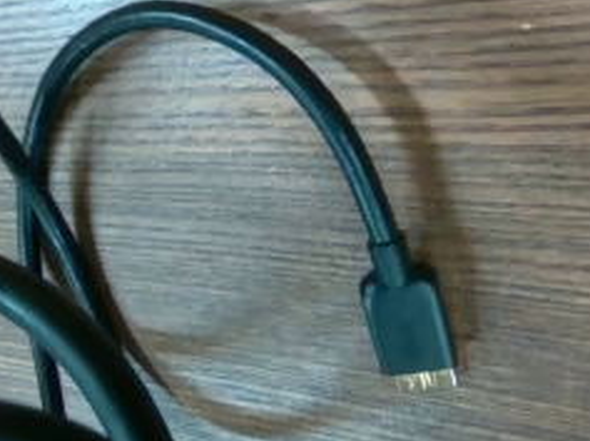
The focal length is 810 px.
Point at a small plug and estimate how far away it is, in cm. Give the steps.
Pixel: (404, 305)
Opposite edges: (369, 328), (443, 308)
Size in pixels = sqrt((443 - 369)^2 + (328 - 308)^2) = 77 px
Real size: about 1.5 cm
Distance from the camera = focal length * real size / size in pixels = 810 * 1.5 / 77 = 15.8 cm
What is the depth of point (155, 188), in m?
0.188
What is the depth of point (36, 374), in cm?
22.5
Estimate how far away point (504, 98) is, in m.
0.142
